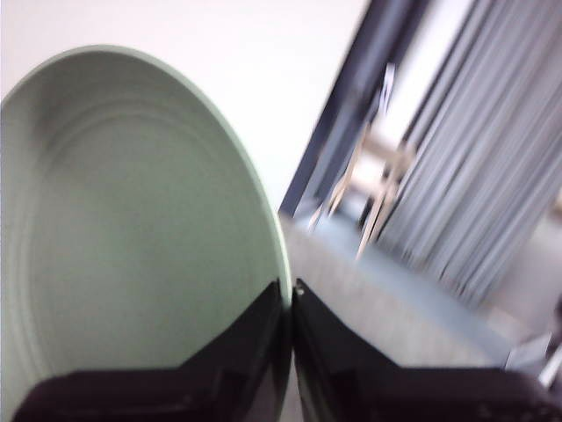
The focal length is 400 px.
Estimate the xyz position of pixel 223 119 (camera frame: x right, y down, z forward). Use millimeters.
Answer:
(-22, -31, 136)

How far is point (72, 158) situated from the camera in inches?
6.90

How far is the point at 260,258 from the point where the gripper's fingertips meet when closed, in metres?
0.022

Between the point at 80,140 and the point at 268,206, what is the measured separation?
0.096 metres

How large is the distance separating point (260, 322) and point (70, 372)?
126 millimetres

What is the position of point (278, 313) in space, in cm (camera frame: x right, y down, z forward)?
(-0.2, 2.8, 11.0)

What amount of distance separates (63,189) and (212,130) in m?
0.081

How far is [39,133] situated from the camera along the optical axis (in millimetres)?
170

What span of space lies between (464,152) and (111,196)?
9.138 feet

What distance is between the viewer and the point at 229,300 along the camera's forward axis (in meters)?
0.158

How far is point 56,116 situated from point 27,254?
66 mm

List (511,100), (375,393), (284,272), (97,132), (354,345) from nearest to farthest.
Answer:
(375,393), (354,345), (284,272), (97,132), (511,100)

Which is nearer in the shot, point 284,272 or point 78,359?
point 284,272

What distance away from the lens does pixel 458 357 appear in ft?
2.324

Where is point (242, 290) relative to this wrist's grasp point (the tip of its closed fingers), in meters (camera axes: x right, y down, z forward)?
(-0.017, 0.004, 0.022)

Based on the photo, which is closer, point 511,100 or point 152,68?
point 152,68

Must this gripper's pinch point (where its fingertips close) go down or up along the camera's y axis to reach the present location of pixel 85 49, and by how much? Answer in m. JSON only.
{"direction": "up", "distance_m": 0.086}

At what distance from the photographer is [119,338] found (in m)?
0.176

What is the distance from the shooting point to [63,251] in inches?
7.17

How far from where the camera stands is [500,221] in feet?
8.680

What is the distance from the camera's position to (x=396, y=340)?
0.670 meters

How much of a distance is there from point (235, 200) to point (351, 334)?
0.077 meters

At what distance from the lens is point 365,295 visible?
29.71 inches

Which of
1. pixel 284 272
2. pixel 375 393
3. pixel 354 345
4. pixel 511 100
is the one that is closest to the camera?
pixel 375 393

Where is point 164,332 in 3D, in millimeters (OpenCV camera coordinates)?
(-53, 52, 171)

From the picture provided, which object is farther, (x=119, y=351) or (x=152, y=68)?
(x=119, y=351)

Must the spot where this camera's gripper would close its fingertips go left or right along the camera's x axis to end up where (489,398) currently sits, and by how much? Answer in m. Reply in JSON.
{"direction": "right", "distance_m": 0.027}
